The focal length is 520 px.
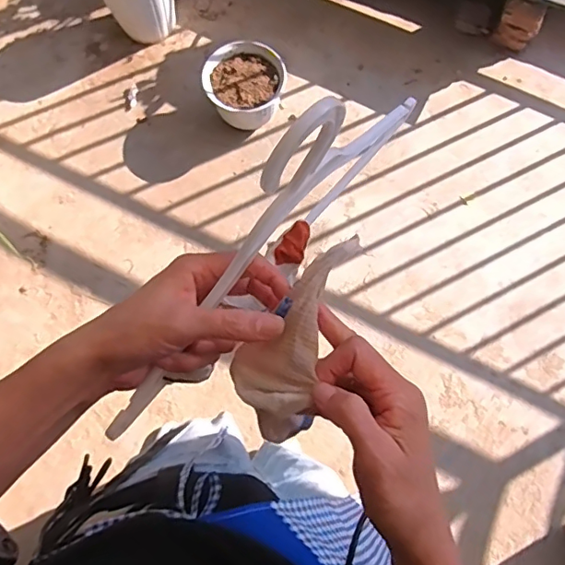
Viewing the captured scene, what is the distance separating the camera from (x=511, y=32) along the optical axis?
62.30 inches

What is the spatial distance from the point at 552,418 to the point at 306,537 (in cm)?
115.2

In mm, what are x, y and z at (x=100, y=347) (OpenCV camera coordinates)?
(-112, 39, 327)

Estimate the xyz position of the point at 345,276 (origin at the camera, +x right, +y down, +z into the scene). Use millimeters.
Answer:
(181, -22, 1475)

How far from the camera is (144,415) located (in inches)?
56.19

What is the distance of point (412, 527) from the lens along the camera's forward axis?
0.300m

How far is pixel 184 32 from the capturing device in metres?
1.709

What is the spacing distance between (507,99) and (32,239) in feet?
5.029

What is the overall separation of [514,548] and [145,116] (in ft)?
5.239

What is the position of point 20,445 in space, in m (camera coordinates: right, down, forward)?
(-0.165, 0.102, 0.340)

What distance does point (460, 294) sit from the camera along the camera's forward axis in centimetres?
146.0

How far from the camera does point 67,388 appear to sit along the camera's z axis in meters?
0.337

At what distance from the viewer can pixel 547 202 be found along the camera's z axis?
1582 millimetres

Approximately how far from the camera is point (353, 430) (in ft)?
0.979

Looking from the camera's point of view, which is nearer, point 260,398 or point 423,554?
point 423,554

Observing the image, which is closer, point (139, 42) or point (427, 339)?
point (427, 339)

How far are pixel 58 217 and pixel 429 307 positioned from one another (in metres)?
1.140

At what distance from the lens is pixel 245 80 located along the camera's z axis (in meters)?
1.473

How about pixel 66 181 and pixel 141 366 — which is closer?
pixel 141 366

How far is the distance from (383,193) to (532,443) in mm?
789

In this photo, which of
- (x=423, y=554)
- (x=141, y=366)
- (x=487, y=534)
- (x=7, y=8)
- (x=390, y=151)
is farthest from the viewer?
(x=7, y=8)

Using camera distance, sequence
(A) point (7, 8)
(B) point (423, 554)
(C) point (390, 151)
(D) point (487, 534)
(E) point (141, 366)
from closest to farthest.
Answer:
1. (B) point (423, 554)
2. (E) point (141, 366)
3. (D) point (487, 534)
4. (C) point (390, 151)
5. (A) point (7, 8)

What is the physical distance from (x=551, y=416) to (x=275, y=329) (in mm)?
1297
